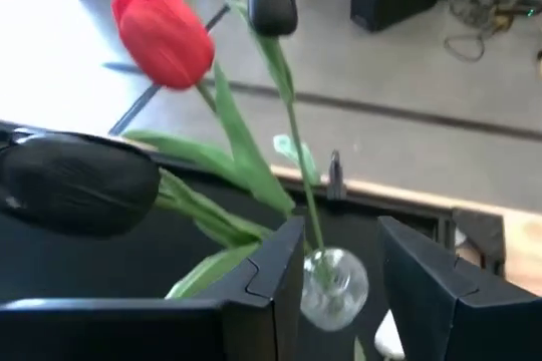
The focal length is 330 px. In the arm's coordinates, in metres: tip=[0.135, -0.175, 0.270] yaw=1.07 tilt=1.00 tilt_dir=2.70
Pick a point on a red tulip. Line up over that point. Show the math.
Red tulip: pixel (163, 45)
Spot straight below the gripper: (349, 357)
Gap right in the image ≈ -0.065 m
Gap up in the image ≈ 0.059 m
Image right, in the arm's axes = (cos(yaw), sin(yaw)) = (cos(1.07), sin(1.07)) = (0.480, 0.877)
Image up, in the arm's axes = (-sin(yaw), cos(yaw)) = (-0.877, 0.480)
Move = gap right * image right + gap up * image up = -0.065 * (0.480, 0.877) + 0.059 * (-0.877, 0.480) = (-0.083, -0.029) m
Goal = tip + move = (0.135, -0.175) + (-0.083, -0.029) = (0.052, -0.204) m
Distance to move = sqrt((-0.083)^2 + (-0.029)^2) = 0.088 m
Lined up before the move (within 0.02 m)? 0.088 >= 0.02, so no
